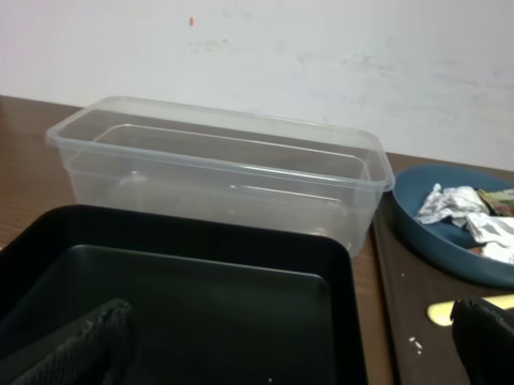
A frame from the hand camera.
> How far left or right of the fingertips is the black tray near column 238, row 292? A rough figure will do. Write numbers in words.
Left forty-seven millimetres
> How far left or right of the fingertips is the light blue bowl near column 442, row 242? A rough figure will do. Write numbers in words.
Right one hundred forty-five millimetres
